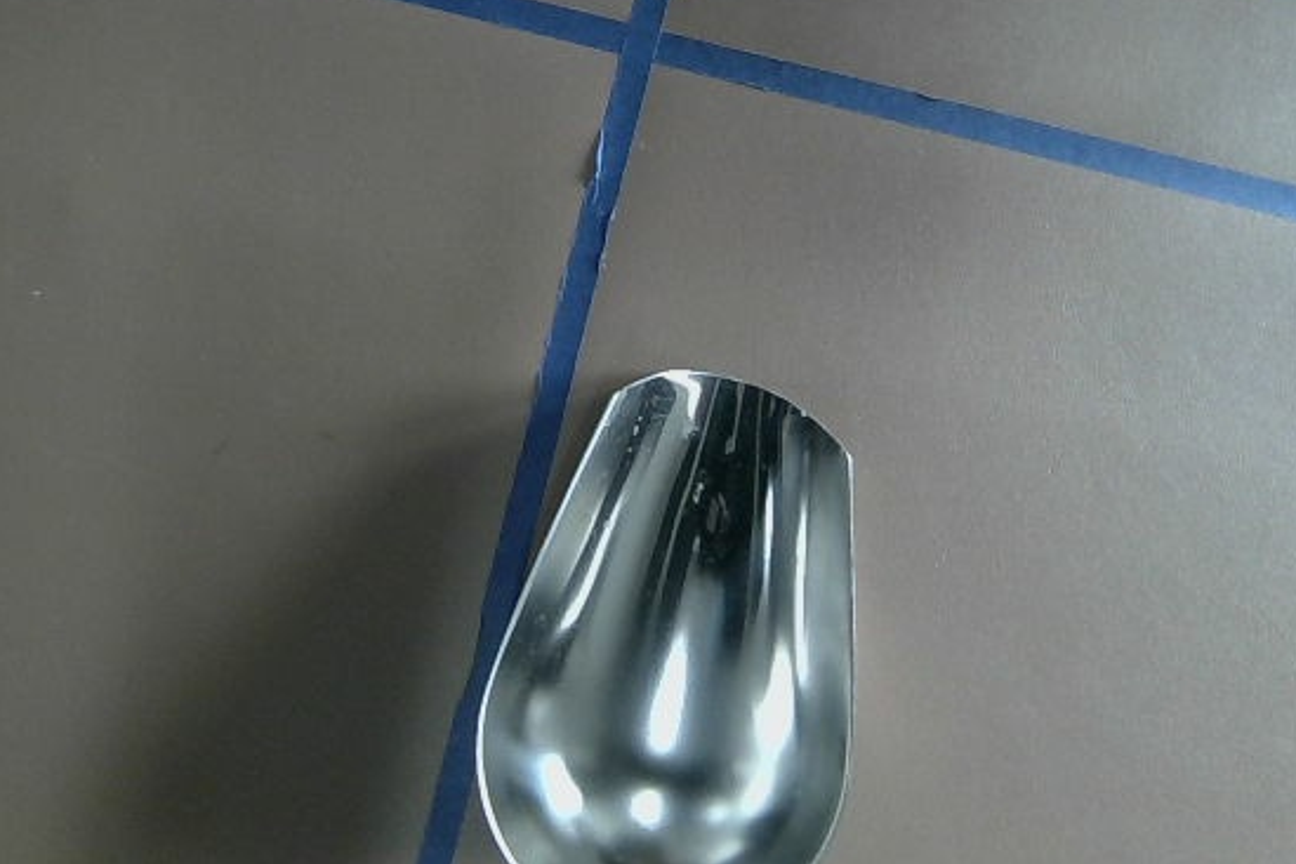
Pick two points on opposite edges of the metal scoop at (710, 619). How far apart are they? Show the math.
Real size: about 9.2 cm
Edges: (512, 619), (851, 619)
Size in the image = 851 - 512 = 339 px
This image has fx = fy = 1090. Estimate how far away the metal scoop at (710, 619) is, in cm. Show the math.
Distance = focal length * real size / size in the image = 1090 * 9.2 / 339 = 29.6 cm
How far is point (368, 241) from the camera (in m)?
0.326
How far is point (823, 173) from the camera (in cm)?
32.7
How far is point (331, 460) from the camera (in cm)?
32.4
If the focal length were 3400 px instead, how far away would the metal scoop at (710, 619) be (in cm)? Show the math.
Distance = focal length * real size / size in the image = 3400 * 9.2 / 339 = 92.3 cm
